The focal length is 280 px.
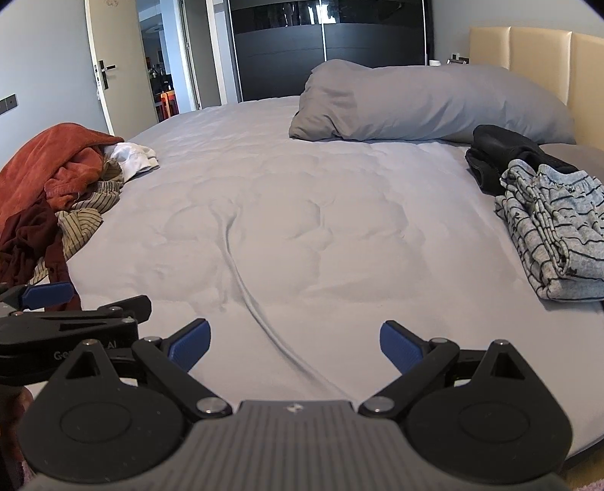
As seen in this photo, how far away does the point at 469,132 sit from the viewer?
25.96 inches

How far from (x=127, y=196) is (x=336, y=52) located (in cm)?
225.0

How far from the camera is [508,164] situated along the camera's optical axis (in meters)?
0.37

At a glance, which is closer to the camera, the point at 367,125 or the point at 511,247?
the point at 511,247

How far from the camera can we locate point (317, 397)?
20.6 centimetres

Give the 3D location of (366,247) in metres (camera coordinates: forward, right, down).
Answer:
(0.362, 0.082, 0.002)

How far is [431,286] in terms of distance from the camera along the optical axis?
29.6 centimetres

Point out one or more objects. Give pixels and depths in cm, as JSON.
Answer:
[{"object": "pillow", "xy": [415, 101], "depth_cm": 65.7}]

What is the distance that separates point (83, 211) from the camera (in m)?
0.46

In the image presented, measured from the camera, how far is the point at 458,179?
50.7 cm

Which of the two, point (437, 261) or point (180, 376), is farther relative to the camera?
point (437, 261)

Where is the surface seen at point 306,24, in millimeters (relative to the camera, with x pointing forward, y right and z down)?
(1909, 47, -1885)

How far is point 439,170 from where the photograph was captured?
0.54 metres

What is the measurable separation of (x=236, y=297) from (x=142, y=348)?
0.766ft

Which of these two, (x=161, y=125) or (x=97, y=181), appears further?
(x=161, y=125)

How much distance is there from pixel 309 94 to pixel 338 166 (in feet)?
1.59

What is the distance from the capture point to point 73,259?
0.38 meters

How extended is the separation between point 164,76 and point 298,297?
14.524 ft
